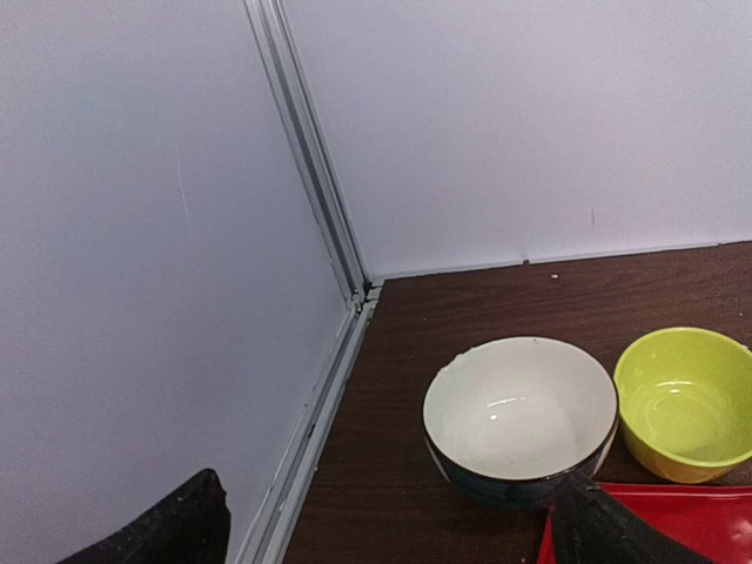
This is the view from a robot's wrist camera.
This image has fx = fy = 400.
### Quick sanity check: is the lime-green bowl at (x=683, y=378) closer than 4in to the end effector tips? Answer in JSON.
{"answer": false}

